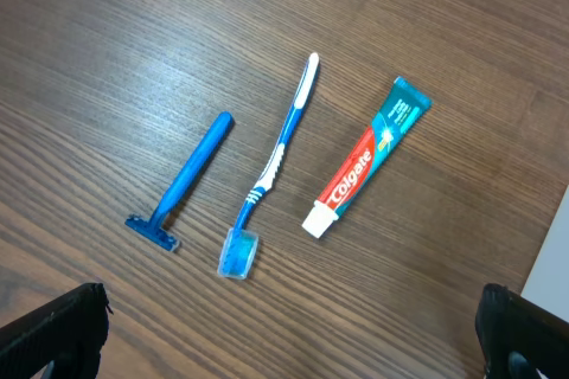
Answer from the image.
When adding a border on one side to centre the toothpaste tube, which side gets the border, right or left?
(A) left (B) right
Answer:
(B)
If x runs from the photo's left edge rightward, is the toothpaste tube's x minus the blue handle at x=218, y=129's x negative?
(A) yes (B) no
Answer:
(B)
